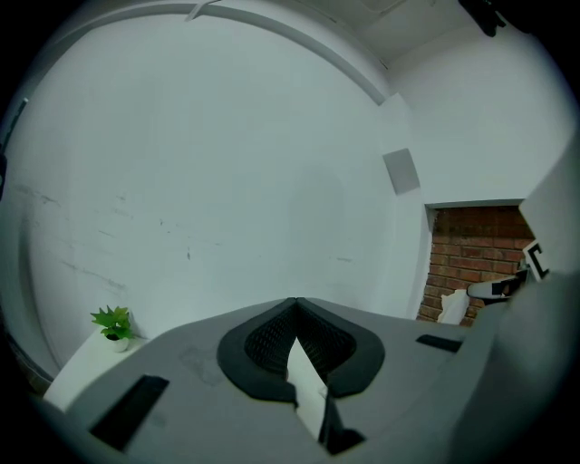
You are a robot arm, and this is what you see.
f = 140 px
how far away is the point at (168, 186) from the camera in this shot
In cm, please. 22.2 centimetres
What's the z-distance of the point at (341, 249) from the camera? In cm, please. 44.9 centimetres
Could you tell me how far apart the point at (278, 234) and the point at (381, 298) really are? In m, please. 0.647 metres
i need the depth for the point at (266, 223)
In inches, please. 12.9 inches
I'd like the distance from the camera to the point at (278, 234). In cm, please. 34.4 centimetres
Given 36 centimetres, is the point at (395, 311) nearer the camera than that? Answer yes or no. No
